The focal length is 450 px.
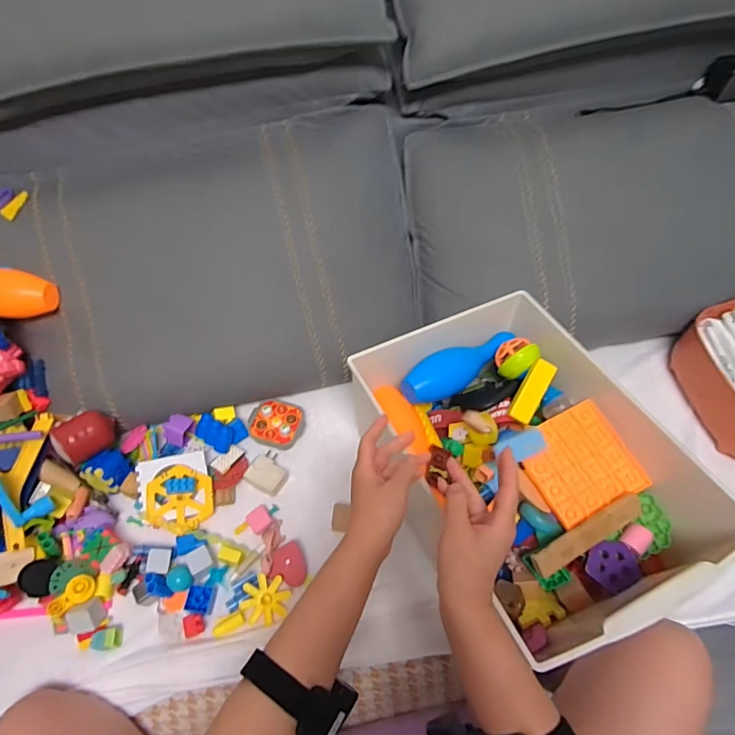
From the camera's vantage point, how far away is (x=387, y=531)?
0.389 m

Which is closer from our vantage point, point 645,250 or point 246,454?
point 246,454

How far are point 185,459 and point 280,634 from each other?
0.374 m

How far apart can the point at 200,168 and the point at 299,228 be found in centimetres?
18.6

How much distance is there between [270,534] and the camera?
58.8 centimetres

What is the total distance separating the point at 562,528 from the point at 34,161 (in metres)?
0.895

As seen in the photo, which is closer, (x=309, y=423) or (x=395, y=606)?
(x=395, y=606)

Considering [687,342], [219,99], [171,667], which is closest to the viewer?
[171,667]

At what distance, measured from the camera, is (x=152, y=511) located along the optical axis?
595 mm

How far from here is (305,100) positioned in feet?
2.365

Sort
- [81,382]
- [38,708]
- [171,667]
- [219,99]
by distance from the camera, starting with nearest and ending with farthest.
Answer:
1. [38,708]
2. [171,667]
3. [81,382]
4. [219,99]

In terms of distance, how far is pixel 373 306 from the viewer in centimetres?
78.9

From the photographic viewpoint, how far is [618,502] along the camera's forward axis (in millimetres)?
549

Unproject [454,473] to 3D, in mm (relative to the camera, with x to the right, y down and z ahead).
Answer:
(84, 107, 441)

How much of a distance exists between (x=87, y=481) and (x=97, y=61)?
1.926 ft

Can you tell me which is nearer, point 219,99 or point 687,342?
point 219,99

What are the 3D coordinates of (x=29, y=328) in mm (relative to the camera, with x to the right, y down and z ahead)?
(-505, -56, 637)

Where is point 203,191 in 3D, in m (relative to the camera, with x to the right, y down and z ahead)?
(-0.260, -0.273, 0.711)

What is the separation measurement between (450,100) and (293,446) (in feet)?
2.008

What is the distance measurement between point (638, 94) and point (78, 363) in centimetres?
99.7

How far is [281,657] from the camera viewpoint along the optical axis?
0.330 metres

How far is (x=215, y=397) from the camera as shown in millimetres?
719

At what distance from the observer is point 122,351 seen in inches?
25.74
